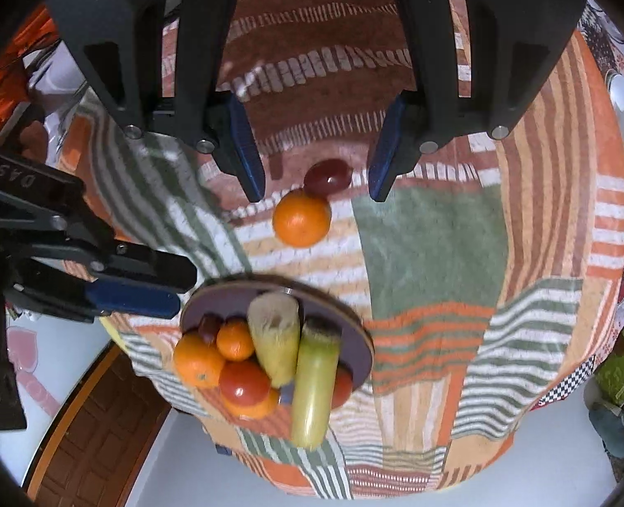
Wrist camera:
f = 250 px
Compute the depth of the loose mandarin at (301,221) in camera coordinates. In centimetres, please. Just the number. 13.8
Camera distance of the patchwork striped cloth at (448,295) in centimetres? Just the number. 17.9
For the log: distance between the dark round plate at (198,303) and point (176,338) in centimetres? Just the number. 11.4
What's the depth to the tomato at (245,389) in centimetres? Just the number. 18.7
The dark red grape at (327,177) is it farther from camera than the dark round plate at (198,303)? No
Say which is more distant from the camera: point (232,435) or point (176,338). point (232,435)
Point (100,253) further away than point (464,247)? No
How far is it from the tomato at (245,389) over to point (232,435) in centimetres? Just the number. 38.5
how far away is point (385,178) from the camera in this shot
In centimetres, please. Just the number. 9.7
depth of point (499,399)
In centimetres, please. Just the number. 22.2
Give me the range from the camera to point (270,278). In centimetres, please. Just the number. 19.2
